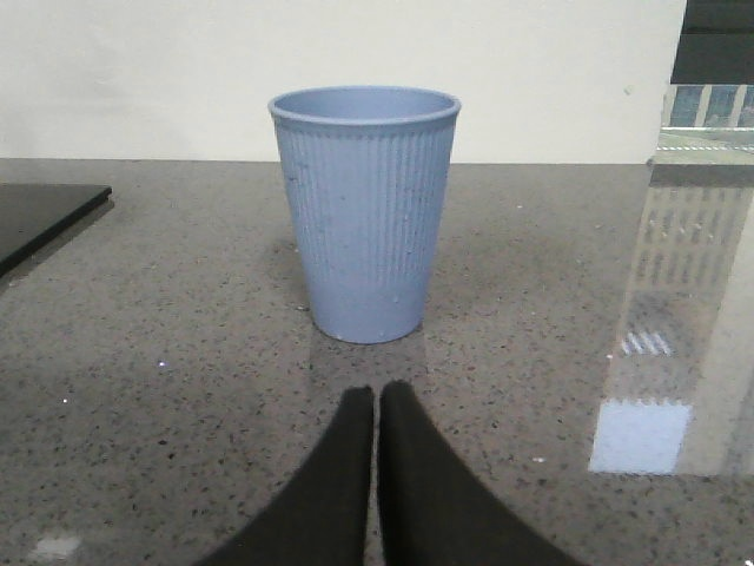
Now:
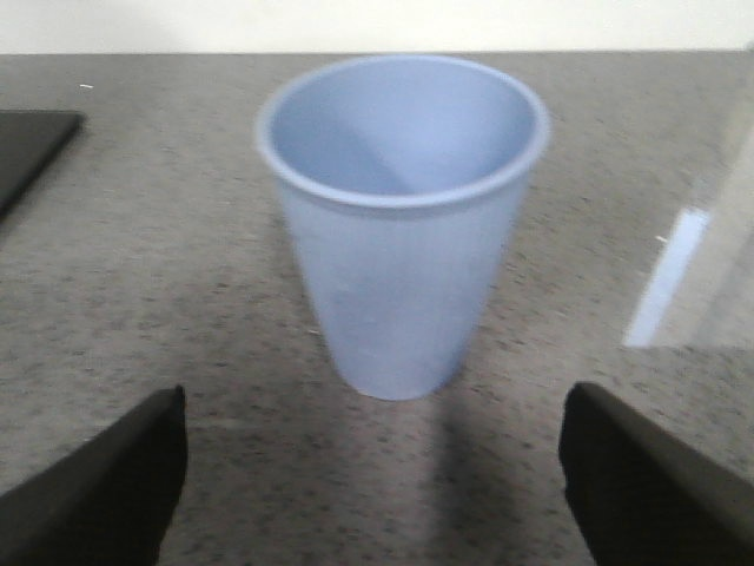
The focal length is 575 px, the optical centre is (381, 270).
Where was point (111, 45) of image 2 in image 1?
[135, 154]
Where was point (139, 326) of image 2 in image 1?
[153, 304]
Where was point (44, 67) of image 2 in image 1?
[77, 166]
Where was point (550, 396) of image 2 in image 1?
[489, 341]
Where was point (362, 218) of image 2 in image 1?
[342, 139]
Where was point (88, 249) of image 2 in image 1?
[112, 263]
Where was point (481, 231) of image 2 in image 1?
[423, 162]
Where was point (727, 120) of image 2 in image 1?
[630, 200]
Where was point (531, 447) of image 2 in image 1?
[473, 367]
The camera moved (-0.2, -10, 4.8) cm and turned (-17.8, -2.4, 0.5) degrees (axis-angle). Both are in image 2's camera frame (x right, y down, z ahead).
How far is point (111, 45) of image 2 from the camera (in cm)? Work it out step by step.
Match in image 1: (135, 154)
Lens distortion: small
Without the rotation = (135, 154) rotated by (17.8, 2.4, -0.5) degrees = (134, -45)
Shift in y = -45 - 45 = -90 px
Pixels from centre = -45 - 270 = -315 px
Depth = (focal length * move down - pixels from centre * move ahead) / shift = (575 * (-10) - (-315) * 4.8) / (-90) = (-5750 - (-1512)) / (-90) = -4238 / (-90) = 47.1 cm
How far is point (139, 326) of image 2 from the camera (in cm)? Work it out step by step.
Match in image 1: (153, 304)
Lens distortion: small
Without the rotation = (153, 304) rotated by (17.8, 2.4, -0.5) degrees = (174, 125)
Shift in y = 125 - 326 = -201 px
Pixels from centre = 125 - 270 = -145 px
Depth = (focal length * move down - pixels from centre * move ahead) / shift = (575 * (-10) - (-145) * 4.8) / (-201) = (-5750 - (-696)) / (-201) = -5054 / (-201) = 25.1 cm
